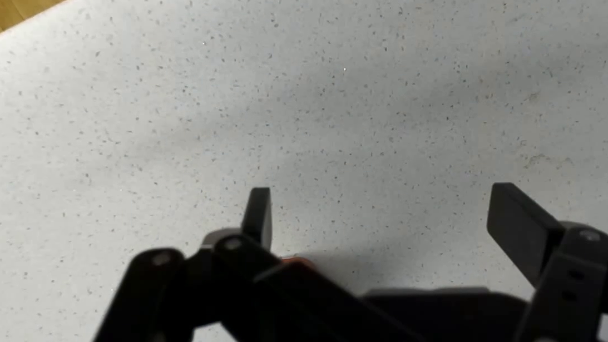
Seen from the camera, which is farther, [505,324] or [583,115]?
[583,115]

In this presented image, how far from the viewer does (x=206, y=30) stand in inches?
11.84

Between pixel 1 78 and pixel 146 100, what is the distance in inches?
3.93

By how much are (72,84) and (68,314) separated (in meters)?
0.204

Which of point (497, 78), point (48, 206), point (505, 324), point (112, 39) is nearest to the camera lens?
point (505, 324)

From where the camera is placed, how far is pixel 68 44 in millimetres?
290

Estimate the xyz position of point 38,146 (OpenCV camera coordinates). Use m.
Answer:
(-0.204, -0.019, 0.311)

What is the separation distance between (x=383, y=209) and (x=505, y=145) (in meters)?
0.126

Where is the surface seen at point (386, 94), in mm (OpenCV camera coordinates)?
(69, -64, 339)

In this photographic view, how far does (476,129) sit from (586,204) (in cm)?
15.4

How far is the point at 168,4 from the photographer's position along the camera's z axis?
0.954ft

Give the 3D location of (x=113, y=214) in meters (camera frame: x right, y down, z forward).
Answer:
(-0.158, 0.036, 0.338)

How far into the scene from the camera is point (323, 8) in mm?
307

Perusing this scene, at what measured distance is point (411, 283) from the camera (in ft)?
1.342

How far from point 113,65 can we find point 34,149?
0.091 meters

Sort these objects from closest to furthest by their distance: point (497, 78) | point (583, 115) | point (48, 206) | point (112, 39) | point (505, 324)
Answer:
point (505, 324)
point (112, 39)
point (48, 206)
point (497, 78)
point (583, 115)

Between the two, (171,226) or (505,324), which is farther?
(171,226)

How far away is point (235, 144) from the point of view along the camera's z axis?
333 mm

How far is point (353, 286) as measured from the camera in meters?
0.399

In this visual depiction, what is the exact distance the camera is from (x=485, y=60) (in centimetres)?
34.1

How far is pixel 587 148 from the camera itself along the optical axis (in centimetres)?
38.6

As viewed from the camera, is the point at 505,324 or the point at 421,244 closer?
the point at 505,324

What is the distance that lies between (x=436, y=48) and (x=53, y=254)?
1.187ft
